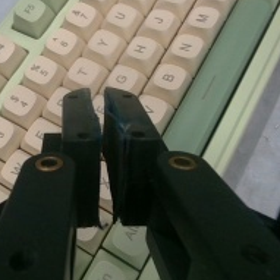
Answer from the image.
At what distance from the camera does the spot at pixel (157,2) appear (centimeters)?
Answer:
17.1 centimeters.
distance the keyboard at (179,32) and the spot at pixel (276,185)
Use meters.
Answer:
0.086 meters.
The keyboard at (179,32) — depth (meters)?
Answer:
0.166 meters.
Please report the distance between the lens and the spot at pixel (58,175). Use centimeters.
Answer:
7.2 centimeters.
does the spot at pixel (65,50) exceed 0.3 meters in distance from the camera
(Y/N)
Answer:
N.
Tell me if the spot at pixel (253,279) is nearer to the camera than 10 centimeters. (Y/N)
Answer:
Y.
